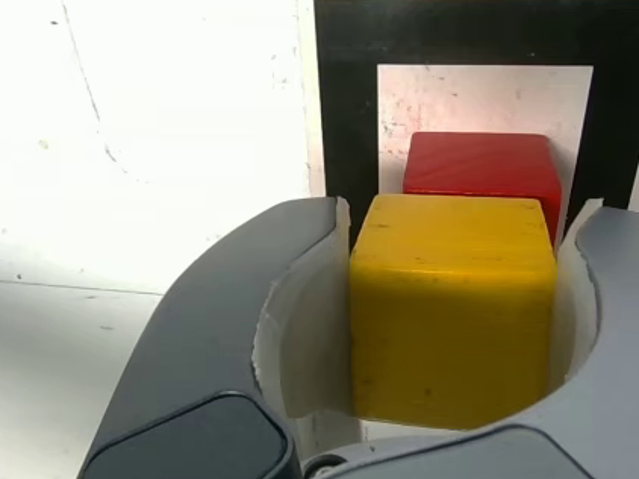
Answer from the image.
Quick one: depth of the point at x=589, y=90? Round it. Looks like 7 inches.
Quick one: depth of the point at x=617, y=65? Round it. Looks like 6 inches.
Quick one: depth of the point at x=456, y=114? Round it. Looks like 7 inches.
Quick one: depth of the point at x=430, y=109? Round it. Looks like 7 inches.
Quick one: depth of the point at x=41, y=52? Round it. Looks like 8 inches.
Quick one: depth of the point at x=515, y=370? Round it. Looks like 4 inches.
